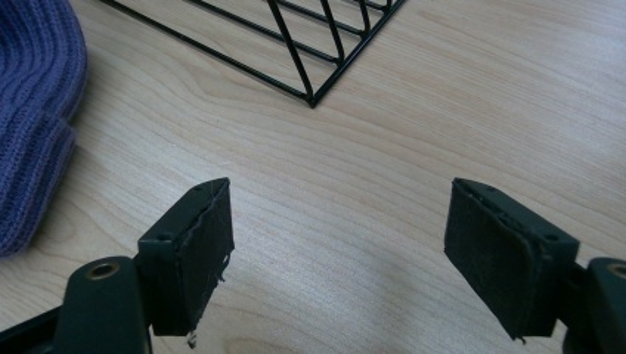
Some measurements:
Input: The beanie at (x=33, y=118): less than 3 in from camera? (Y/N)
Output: N
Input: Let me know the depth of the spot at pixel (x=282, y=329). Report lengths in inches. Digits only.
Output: 5
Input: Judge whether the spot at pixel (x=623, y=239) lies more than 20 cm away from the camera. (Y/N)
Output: N
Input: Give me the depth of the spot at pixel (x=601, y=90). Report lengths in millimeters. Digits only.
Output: 182
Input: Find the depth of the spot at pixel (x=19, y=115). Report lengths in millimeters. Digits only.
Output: 140
